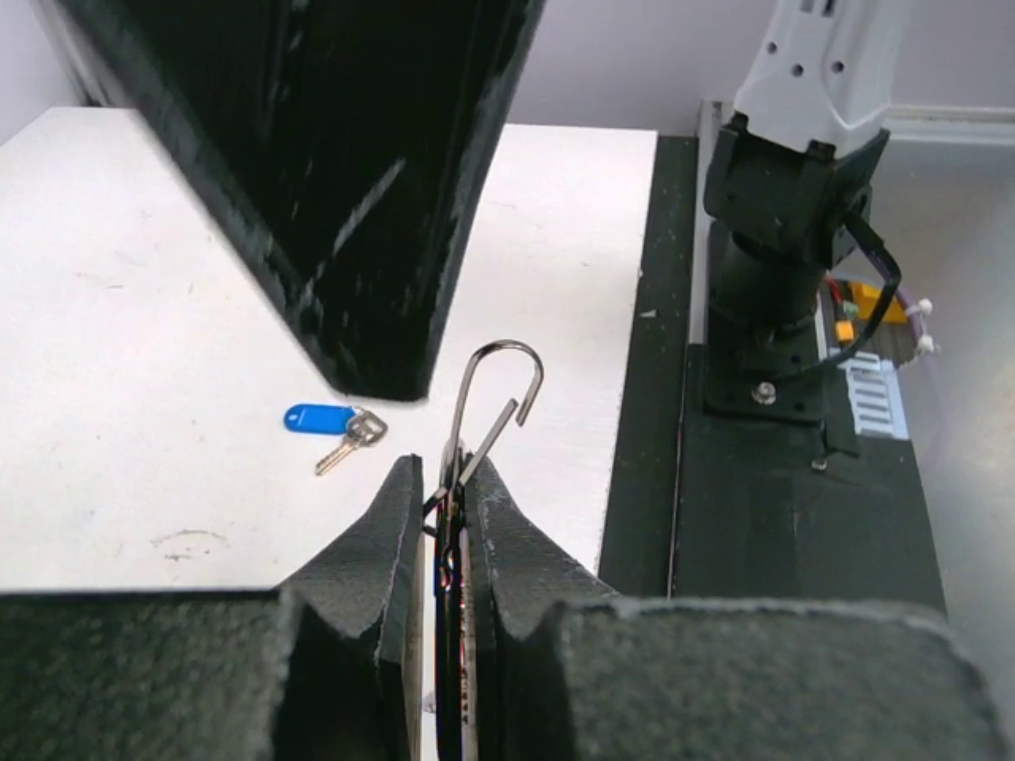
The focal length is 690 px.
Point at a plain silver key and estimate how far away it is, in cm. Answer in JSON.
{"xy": [368, 428], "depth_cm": 43.5}
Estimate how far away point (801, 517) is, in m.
0.368
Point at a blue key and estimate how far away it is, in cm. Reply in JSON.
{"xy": [313, 419], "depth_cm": 44.4}
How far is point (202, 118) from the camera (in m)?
0.073
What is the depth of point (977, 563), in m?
0.345
